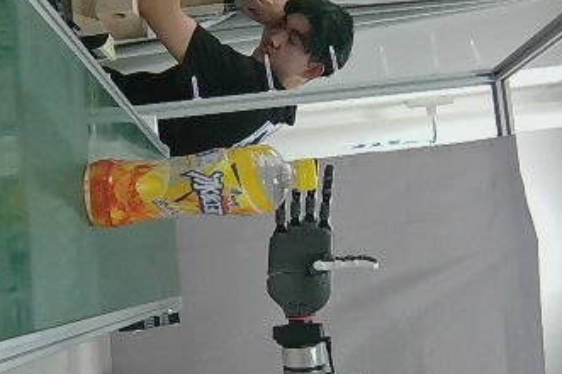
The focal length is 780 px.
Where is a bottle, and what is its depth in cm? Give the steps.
Location: (189, 187)
Edges: (197, 155), (202, 213)
Apparent size = √((202 − 197)² + (213 − 155)²) = 58 px
Real size ≈ 5.7 cm
Distance = focal length × real size / apparent size = 780 × 5.7 / 58 = 76.7 cm
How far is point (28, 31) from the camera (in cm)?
59.6
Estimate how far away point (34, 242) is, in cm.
55.4
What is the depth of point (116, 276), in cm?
85.6
